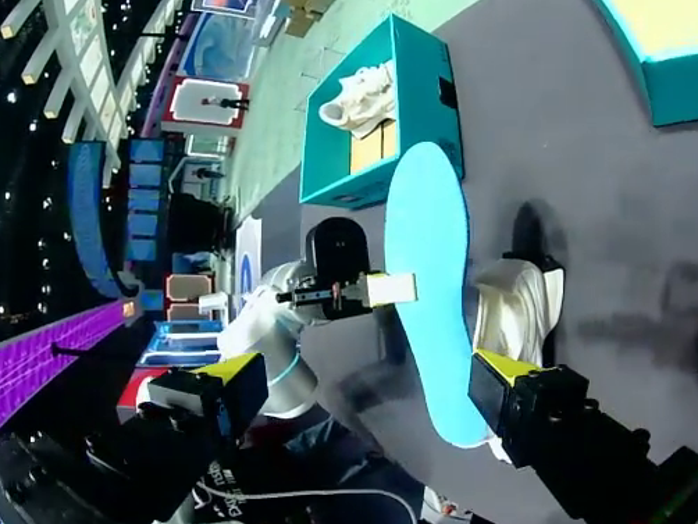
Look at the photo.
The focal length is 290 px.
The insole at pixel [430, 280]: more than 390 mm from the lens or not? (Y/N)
N.

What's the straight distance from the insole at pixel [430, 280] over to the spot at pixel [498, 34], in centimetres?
Best guess: 45.7 cm.

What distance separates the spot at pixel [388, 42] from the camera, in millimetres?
450 mm or so.

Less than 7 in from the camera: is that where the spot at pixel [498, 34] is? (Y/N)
N.

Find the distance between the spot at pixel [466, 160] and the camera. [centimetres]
Around 43.5 cm.

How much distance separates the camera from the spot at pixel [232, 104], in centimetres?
It's 642.2 cm away.

